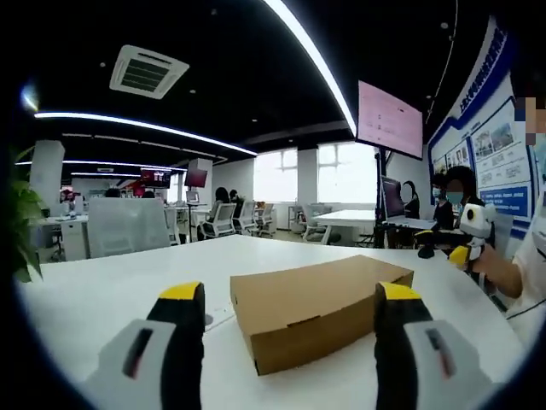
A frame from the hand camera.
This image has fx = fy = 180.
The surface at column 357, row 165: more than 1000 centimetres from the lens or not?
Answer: Nope.
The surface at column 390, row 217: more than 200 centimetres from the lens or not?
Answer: Nope.
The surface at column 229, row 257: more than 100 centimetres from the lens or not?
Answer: Nope.
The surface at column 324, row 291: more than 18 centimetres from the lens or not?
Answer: Yep.
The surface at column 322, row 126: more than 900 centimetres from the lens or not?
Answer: Nope.
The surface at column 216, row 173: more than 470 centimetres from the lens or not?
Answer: Yep.
